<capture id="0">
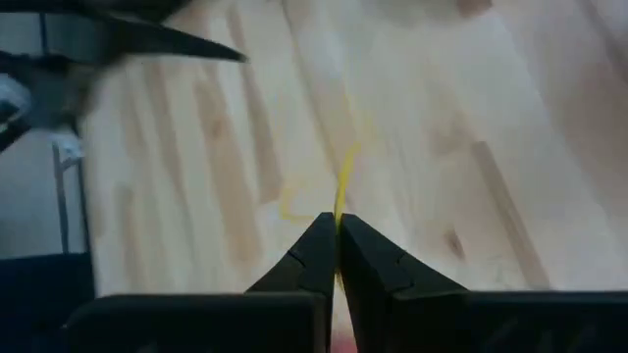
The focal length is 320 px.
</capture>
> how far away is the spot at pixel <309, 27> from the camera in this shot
Approximately 12.5 inches.
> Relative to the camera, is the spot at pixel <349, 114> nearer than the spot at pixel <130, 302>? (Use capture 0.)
No.
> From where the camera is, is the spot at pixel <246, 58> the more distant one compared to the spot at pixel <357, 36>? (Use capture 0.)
Yes.
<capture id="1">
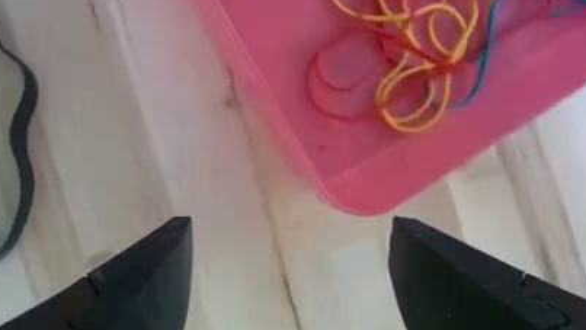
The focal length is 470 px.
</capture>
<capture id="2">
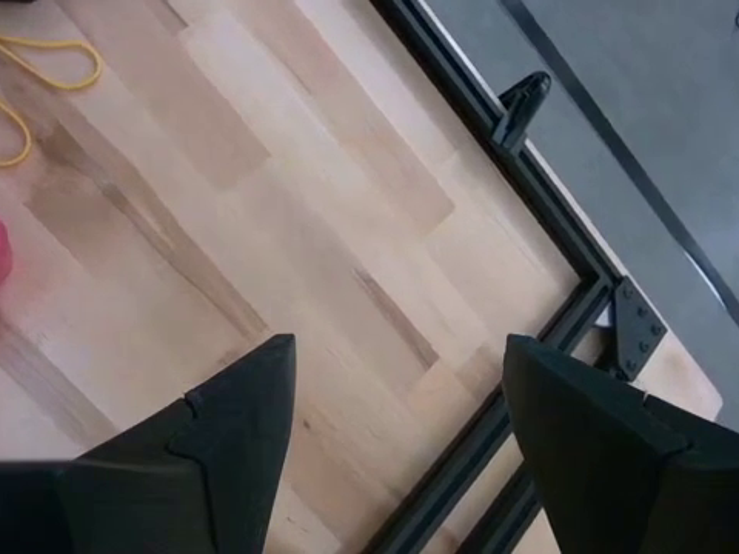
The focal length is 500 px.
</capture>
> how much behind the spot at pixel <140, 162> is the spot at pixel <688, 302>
Approximately 55.2 inches.
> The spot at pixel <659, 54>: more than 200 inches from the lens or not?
No.
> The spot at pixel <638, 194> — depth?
Approximately 66.3 inches.
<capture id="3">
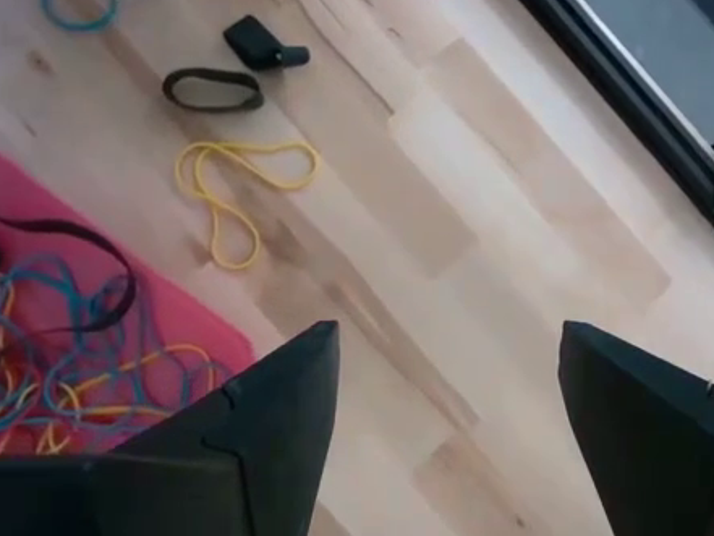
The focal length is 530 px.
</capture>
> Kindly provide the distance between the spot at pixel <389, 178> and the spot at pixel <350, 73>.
Approximately 2.9 inches.
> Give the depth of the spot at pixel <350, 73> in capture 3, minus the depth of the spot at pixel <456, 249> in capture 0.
4.1 inches.
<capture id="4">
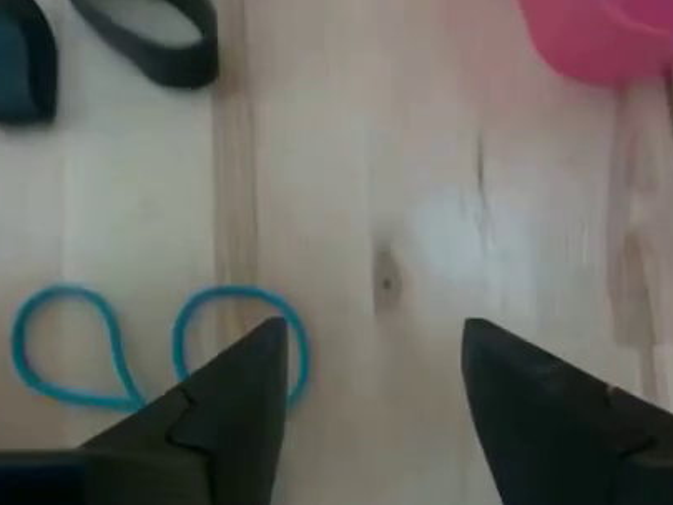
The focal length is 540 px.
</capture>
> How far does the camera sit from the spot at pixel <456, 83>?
Approximately 6.1 inches.
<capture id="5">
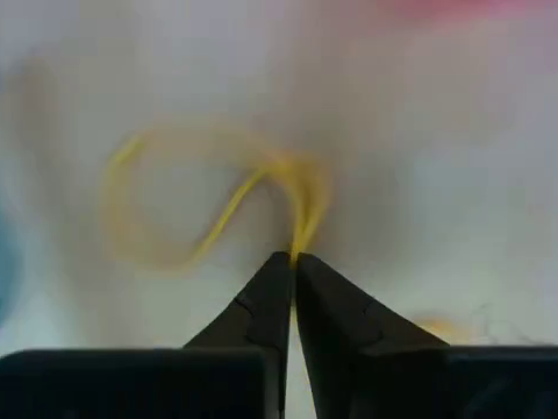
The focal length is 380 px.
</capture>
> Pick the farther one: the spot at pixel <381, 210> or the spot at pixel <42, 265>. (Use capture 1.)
The spot at pixel <42, 265>.
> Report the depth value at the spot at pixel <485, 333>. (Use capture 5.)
Approximately 4.2 inches.
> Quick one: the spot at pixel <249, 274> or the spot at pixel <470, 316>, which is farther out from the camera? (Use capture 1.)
The spot at pixel <249, 274>.
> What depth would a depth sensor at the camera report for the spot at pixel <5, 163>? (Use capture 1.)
Approximately 7.9 inches.
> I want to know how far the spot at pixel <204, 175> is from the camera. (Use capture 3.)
Approximately 12.8 inches.
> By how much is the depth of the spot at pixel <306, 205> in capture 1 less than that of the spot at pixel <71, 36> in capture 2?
2.4 inches.
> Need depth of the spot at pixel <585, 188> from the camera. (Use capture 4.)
Approximately 5.9 inches.
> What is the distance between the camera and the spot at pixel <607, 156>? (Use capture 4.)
Approximately 6.0 inches.
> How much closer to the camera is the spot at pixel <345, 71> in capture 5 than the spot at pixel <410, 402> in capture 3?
8.8 inches.
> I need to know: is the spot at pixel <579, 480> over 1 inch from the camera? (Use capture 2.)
Yes.
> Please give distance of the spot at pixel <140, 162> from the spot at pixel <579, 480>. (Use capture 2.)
Approximately 11.7 inches.
